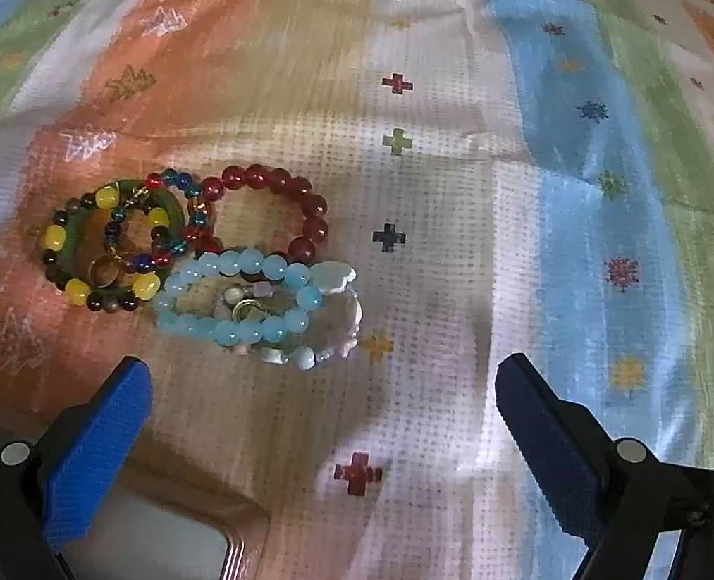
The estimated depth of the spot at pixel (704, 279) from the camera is 223 mm.
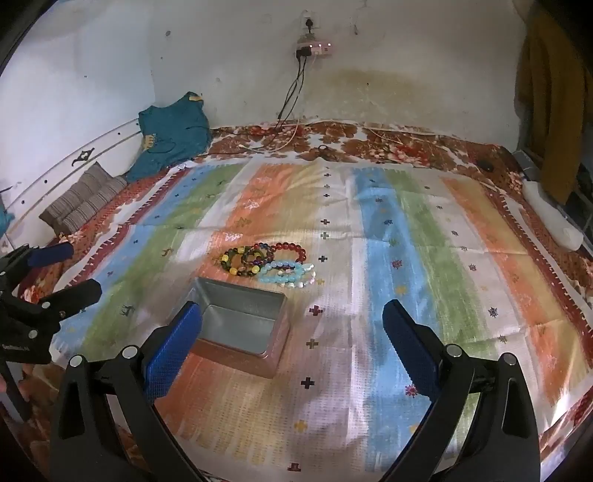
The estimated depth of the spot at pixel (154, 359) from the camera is 64 mm.
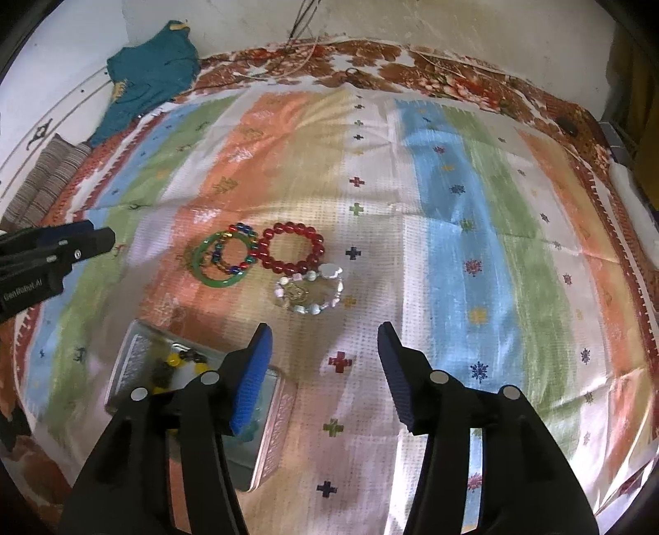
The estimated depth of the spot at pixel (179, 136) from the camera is 421 mm.
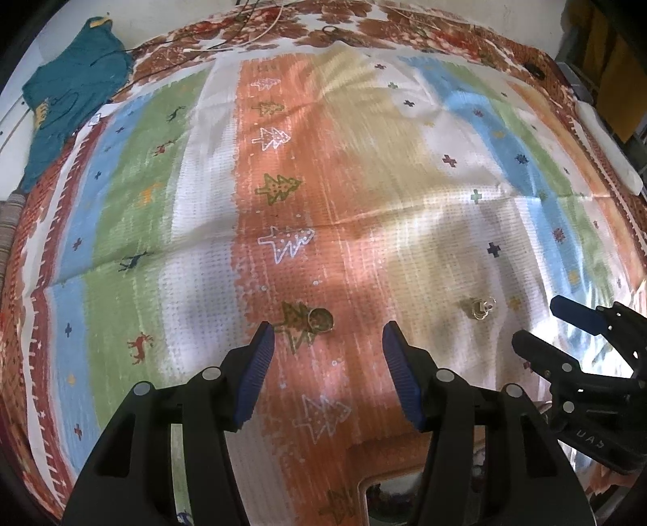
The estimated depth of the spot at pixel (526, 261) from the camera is 198 mm.
